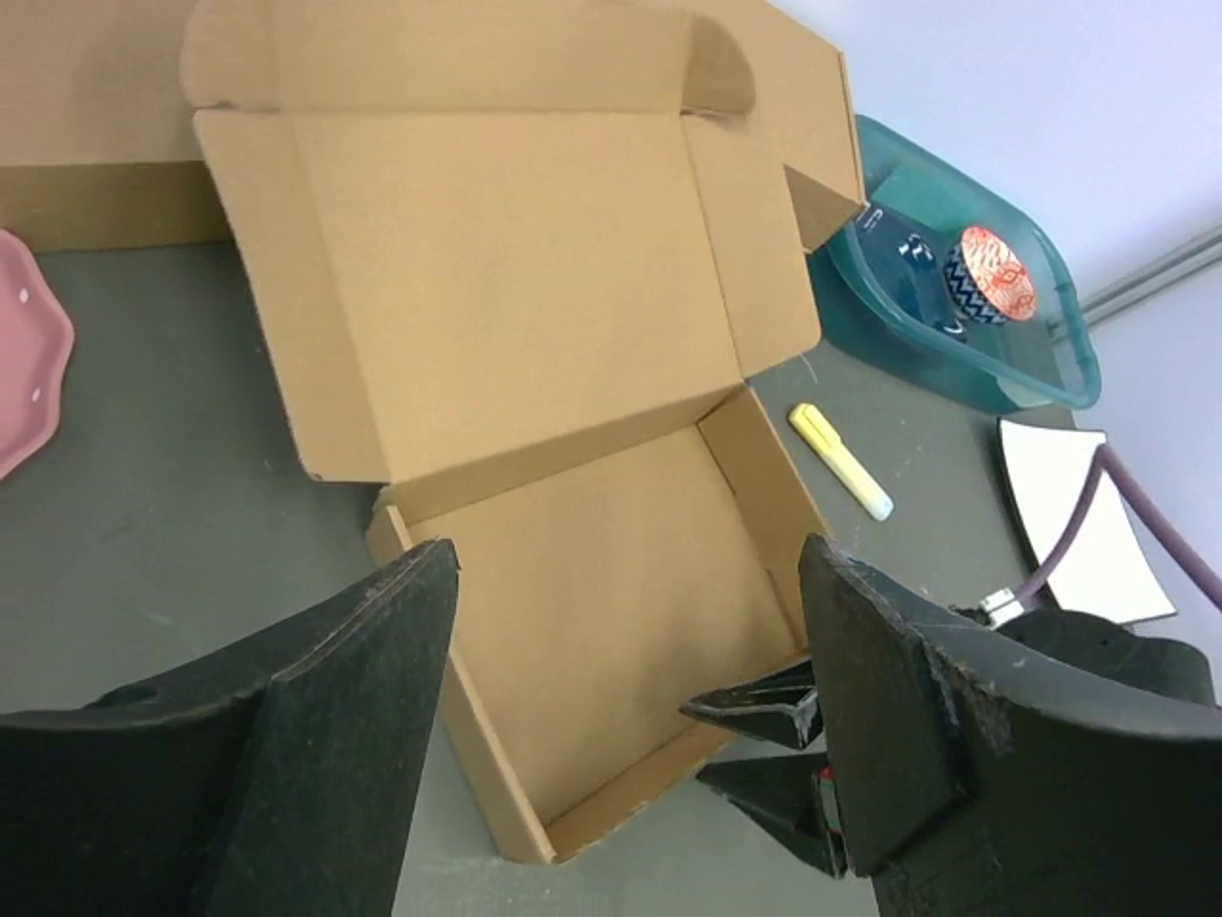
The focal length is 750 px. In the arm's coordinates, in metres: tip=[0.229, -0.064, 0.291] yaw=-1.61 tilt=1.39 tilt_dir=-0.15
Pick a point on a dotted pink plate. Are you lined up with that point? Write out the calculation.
Dotted pink plate: pixel (35, 329)
Spot straight below the gripper: (338, 728)
Offset right in the picture ≈ -0.174 m
Offset up in the picture ≈ 0.164 m
Picture right, in the arm's axes = (cos(yaw), sin(yaw)) = (cos(-1.61), sin(-1.61)) = (-0.039, -0.999)
Picture up, in the arm's axes = (-sin(yaw), cos(yaw)) = (0.999, -0.039)
Move = offset right * picture right + offset up * picture up = -0.174 * (-0.039, -0.999) + 0.164 * (0.999, -0.039) = (0.171, 0.167) m
New position = tip + move = (0.229, -0.064) + (0.171, 0.167) = (0.400, 0.103) m
Distance to move = sqrt(0.171^2 + 0.167^2) = 0.239 m
Lined up (within 0.02 m)? 0.239 >= 0.02, so no
